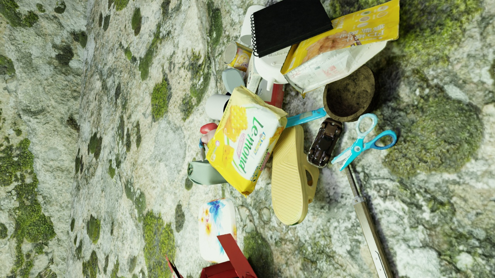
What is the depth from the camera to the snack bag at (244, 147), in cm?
87.0
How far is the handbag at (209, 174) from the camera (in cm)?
101.4
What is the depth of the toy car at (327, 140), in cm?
77.0
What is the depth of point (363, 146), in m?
0.684
